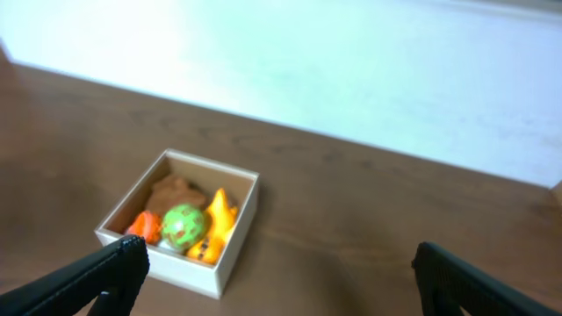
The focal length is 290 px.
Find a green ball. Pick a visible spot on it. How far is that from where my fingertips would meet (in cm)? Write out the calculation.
Where the fingertips would meet: at (277, 261), depth: about 9.5 cm
Green ball: at (184, 219), depth: about 41.5 cm
Ahead = object depth - fingertip depth = 41.5 - 9.5 = 32.0 cm
Right of the fingertips: about -13.6 cm
Down from the fingertips: about 5.6 cm
Straight-line distance = sqrt(ahead^2 + right^2 + down^2) = sqrt(32.0^2 + (-13.6)^2 + 5.6^2) = 35.2 cm
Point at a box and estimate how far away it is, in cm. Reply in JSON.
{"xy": [190, 275], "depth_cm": 40.8}
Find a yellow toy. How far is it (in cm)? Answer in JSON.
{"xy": [205, 251], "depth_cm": 42.7}
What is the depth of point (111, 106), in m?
0.78
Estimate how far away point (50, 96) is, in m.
0.79
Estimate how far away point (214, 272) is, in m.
0.38
